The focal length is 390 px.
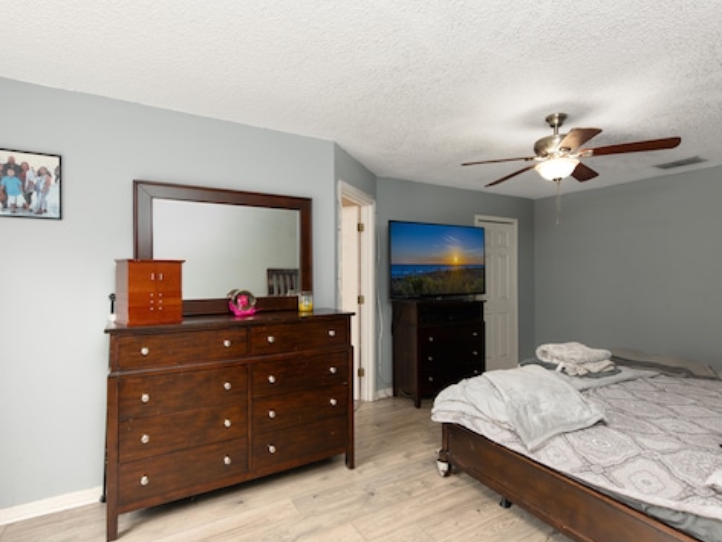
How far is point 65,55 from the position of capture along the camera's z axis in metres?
1.90

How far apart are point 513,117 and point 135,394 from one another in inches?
109

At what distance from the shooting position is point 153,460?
1996mm

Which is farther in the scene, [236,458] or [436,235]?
[436,235]

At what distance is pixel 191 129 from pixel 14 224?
3.64ft

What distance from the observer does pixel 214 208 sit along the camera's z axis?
2.59 metres

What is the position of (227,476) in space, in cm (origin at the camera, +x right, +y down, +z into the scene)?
(-75, 115, 218)

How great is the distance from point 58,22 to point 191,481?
2229 mm

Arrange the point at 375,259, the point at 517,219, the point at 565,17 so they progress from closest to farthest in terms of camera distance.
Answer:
the point at 565,17 < the point at 375,259 < the point at 517,219

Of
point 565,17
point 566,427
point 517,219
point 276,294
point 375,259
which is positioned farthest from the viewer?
point 517,219

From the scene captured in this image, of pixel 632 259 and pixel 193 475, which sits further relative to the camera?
pixel 632 259

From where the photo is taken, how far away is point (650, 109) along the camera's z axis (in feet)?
7.99

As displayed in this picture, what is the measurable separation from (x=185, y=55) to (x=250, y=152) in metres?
0.89

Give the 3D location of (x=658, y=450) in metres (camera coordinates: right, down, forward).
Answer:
(1.33, 0.80, 1.71)

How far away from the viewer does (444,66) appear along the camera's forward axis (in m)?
1.97

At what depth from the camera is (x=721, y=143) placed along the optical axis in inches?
121

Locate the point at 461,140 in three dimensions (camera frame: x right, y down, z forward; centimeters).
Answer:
(80, -103, 308)

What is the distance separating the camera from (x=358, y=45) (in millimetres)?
1786

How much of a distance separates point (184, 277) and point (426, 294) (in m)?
2.51

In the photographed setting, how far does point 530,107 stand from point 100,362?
3032mm

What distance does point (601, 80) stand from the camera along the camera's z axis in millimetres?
2075

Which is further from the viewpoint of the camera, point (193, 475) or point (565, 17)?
point (193, 475)

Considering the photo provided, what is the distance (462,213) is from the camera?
4758 mm
